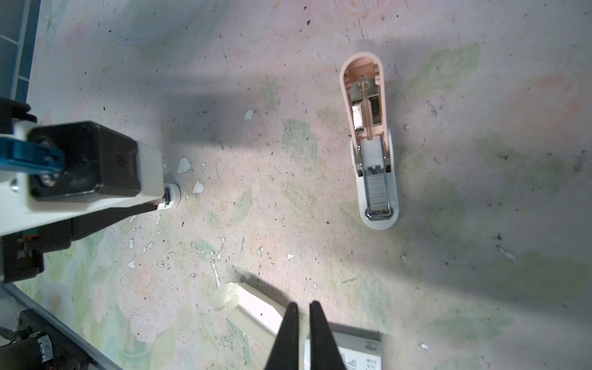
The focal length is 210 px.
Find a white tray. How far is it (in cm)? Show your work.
Pixel: (253, 307)
Endpoints: (238, 327), (260, 292)
Span in pixels = sqrt((260 - 238)**2 + (327 - 292)**2) = 41 px
Real span ~ 3.6 cm
Depth = focal length * real span / span in pixels = 210 * 3.6 / 41 = 18.4 cm
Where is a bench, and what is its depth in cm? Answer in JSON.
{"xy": [256, 96], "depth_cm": 20.9}
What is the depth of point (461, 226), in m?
0.140
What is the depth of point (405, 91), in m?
0.158
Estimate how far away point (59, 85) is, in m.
0.370
